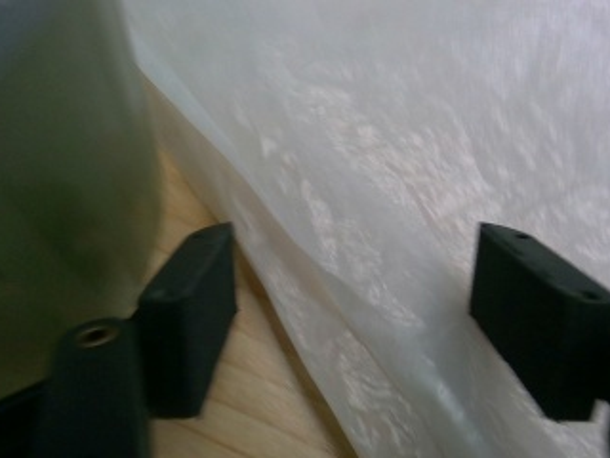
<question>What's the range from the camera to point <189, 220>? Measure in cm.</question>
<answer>16.8 cm</answer>
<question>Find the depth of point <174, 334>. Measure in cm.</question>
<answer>7.2 cm</answer>
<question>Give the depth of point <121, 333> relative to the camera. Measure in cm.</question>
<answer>6.8 cm</answer>
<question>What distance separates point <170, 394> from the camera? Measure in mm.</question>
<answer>74 mm</answer>
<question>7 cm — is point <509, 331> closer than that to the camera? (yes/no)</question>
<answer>no</answer>
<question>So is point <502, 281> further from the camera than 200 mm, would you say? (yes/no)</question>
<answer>no</answer>
